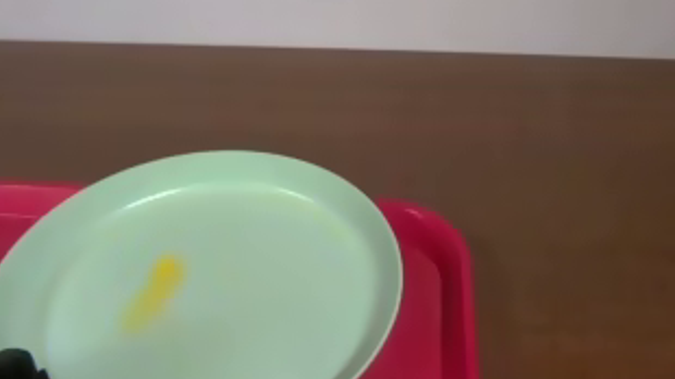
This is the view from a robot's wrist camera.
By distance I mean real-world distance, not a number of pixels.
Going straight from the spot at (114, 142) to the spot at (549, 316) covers thirty-one centimetres.
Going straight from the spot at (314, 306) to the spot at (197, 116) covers twenty-three centimetres.
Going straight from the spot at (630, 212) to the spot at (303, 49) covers thirty-two centimetres.
